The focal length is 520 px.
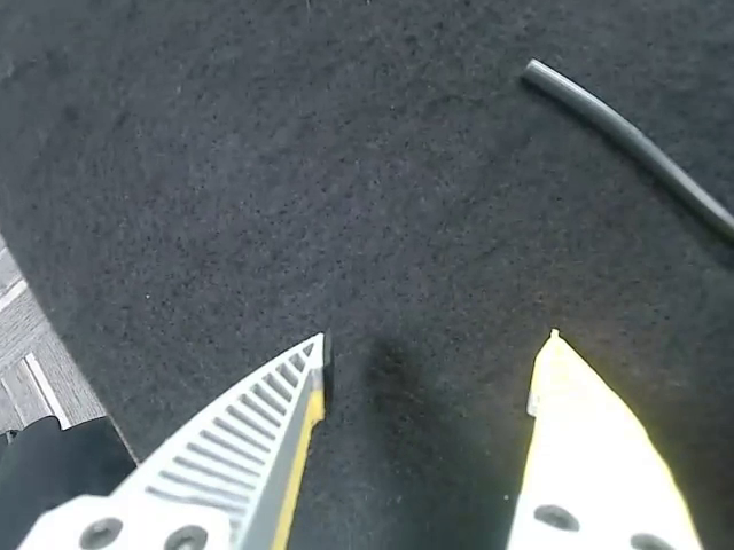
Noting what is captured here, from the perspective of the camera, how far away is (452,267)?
0.132 m

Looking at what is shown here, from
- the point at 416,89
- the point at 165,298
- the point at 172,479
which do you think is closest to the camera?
the point at 172,479

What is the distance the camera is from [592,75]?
124mm

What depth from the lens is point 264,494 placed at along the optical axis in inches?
3.27

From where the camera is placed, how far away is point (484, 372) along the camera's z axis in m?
0.130

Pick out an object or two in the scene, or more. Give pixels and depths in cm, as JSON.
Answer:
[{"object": "cloth", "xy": [287, 173], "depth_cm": 14.6}]

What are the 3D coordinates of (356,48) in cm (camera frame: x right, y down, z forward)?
(0.1, -5.9, 14.1)

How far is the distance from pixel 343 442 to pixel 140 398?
0.211ft

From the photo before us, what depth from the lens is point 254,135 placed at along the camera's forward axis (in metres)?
0.149

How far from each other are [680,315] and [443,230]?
0.057 m

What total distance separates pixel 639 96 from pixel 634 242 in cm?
3.4

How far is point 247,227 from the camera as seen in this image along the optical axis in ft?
0.488

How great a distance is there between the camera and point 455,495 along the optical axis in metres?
0.131

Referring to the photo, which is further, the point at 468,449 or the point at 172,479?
the point at 468,449

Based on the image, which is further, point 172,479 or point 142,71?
point 142,71

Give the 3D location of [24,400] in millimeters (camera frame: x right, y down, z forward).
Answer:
(-570, 229, 906)

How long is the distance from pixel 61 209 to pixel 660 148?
171 millimetres

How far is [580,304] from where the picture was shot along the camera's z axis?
0.406 ft
